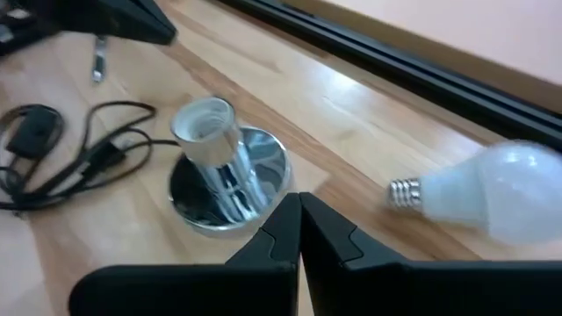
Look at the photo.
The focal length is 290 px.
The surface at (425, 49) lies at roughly 0.314 m from the camera.
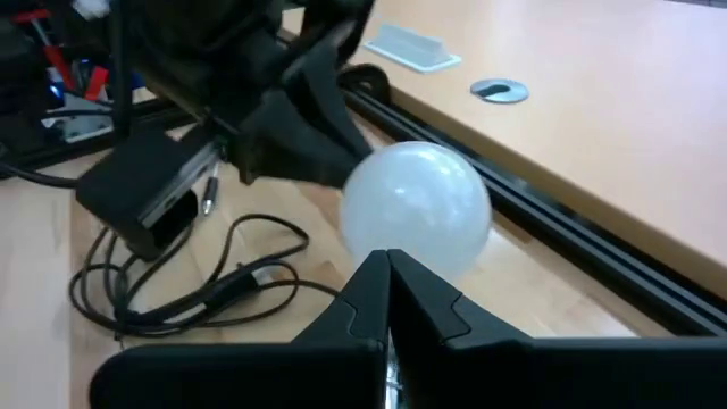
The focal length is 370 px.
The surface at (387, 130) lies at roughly 0.441 m from the camera.
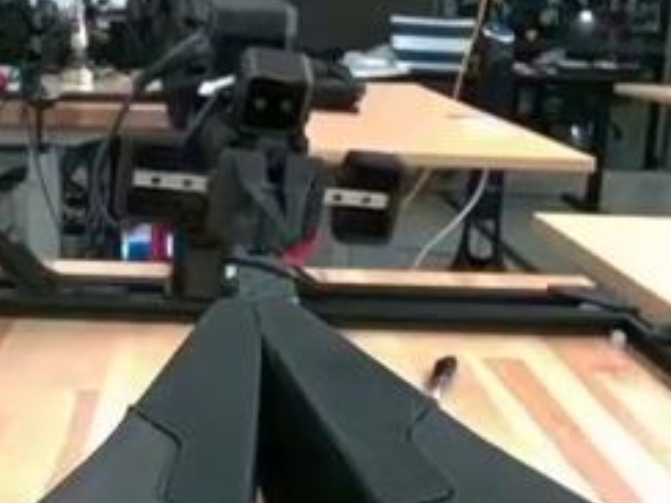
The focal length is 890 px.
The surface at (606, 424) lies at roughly 0.644 m from the camera.
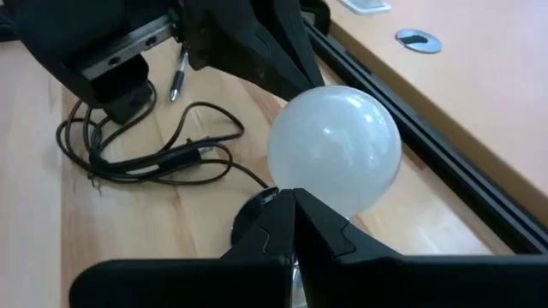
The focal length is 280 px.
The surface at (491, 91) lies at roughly 0.380 m from the camera.
